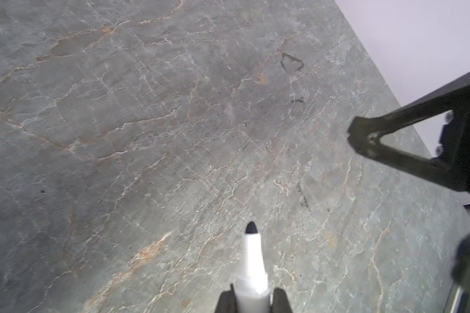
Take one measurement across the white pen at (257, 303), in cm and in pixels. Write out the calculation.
True span ≈ 1.1 cm
Opposite edges: (236, 304), (269, 303)
Apparent span = √((269 - 236)² + (304 - 303)²) = 33 px
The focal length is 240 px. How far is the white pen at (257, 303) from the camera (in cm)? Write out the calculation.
Distance from the camera = focal length · true span / apparent span = 240 · 1.1 / 33 = 8.0 cm
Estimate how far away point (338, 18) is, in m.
0.49
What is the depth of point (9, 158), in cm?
17.7
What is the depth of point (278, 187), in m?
0.28
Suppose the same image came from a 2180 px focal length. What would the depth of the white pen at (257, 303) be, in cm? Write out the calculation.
Distance from the camera = focal length · true span / apparent span = 2180 · 1.1 / 33 = 72.7 cm
